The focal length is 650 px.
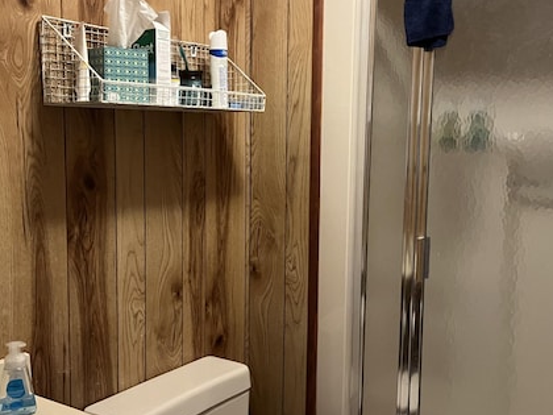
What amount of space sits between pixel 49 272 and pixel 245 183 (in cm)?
75

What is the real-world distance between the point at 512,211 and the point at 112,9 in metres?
1.34

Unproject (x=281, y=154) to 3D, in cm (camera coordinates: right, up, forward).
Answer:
(2, 17, 204)

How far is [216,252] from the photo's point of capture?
2040 millimetres

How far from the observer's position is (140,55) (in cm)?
151

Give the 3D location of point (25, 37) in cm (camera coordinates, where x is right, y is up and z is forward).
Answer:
(-55, 37, 144)

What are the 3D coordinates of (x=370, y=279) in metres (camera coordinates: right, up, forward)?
(0.30, -0.23, 2.05)

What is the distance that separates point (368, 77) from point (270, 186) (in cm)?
46

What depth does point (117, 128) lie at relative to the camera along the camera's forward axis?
5.48 ft

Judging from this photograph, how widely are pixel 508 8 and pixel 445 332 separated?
103 cm

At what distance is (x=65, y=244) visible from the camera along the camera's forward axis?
1566 mm

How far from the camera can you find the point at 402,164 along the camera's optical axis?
2.03 meters

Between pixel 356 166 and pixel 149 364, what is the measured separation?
82 cm

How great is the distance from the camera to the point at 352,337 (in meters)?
1.99

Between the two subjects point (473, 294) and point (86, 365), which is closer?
point (86, 365)

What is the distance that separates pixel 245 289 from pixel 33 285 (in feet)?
2.62

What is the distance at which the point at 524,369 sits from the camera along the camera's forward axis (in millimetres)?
2096

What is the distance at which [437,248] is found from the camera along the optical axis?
81.6 inches

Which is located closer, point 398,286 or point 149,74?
point 149,74

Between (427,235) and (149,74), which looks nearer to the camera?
(149,74)

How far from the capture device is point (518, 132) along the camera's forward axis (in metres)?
2.00
